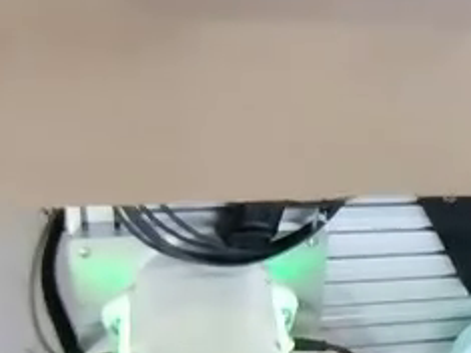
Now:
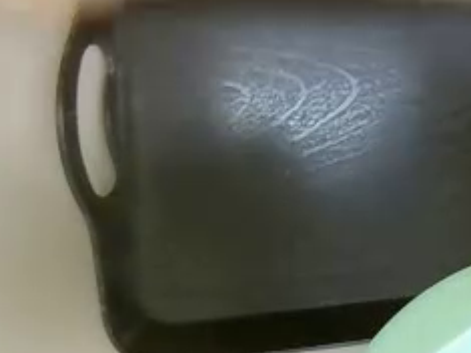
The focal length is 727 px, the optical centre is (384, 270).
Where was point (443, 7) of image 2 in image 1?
out of view
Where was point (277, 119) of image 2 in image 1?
out of view
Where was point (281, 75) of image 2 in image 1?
out of view
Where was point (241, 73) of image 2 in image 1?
out of view
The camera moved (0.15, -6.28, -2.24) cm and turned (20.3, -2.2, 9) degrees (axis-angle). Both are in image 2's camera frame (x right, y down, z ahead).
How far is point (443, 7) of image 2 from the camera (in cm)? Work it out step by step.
Match in image 1: out of view, so can't triangulate
Estimated depth ≈ 43.1 cm
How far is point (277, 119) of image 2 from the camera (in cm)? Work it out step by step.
Match in image 1: out of view, so can't triangulate
Estimated depth ≈ 41.8 cm
